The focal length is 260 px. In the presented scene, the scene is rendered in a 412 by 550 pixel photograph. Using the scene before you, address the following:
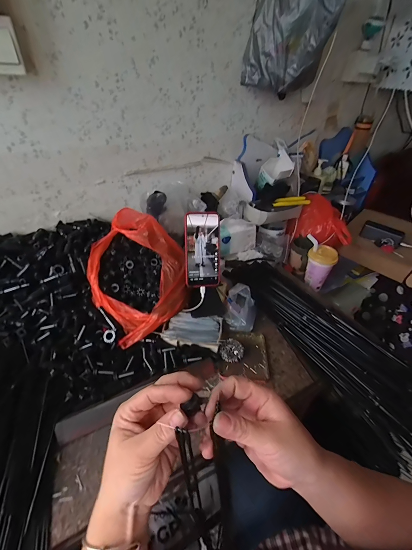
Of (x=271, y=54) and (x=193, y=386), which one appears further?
(x=271, y=54)

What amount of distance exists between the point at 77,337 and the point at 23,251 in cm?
30.0

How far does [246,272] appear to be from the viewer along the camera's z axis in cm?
69.9

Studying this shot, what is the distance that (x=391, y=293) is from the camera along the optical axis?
1.175 metres

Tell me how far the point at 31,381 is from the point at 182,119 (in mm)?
755

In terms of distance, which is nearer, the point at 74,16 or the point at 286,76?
the point at 74,16

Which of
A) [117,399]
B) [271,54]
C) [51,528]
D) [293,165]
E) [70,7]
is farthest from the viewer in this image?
[293,165]

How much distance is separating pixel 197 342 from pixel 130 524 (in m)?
0.343

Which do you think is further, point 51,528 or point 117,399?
point 117,399

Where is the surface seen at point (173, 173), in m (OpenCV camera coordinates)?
(-0.108, -0.332, 0.854)

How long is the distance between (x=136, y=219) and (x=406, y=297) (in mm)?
1183

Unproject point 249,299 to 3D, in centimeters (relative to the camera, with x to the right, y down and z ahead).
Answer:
(10.8, 6.1, 65.5)

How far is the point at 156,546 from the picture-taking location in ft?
2.886

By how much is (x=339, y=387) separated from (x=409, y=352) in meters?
1.008

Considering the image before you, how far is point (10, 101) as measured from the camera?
22.38 inches

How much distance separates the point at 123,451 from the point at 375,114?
149.3 cm

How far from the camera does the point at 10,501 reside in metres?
0.345

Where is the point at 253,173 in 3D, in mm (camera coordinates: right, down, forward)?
(181, -383, 979)

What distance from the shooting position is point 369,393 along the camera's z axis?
1.572 feet

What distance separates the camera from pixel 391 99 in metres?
1.058

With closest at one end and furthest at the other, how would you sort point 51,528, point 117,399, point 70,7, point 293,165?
point 51,528
point 117,399
point 70,7
point 293,165

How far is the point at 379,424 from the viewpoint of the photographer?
45.5 cm

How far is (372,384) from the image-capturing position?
48.3 centimetres
